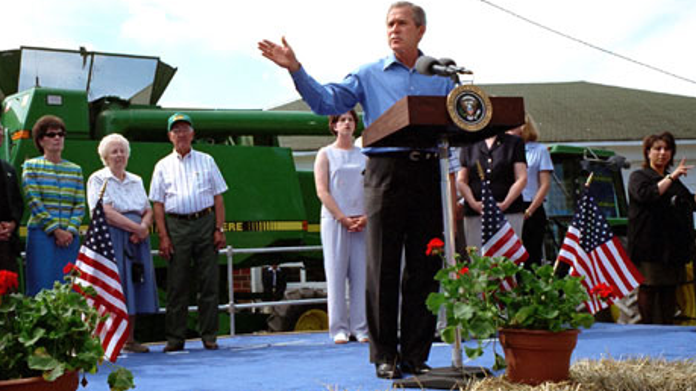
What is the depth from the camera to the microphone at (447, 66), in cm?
299.6
